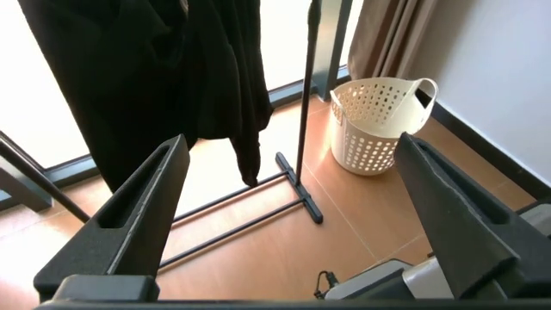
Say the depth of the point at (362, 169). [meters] 1.32 m.
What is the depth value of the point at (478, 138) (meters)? 1.38 m.
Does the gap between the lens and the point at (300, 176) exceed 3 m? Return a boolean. False
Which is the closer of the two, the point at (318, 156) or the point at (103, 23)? The point at (103, 23).
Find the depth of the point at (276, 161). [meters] 1.43 m.
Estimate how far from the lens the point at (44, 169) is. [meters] 1.38 m.
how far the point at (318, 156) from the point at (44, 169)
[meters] 1.37 m.
